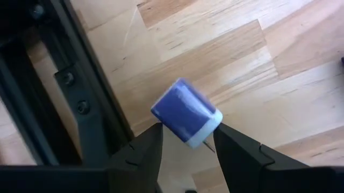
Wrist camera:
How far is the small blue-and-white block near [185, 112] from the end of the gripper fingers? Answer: About 0.024 m
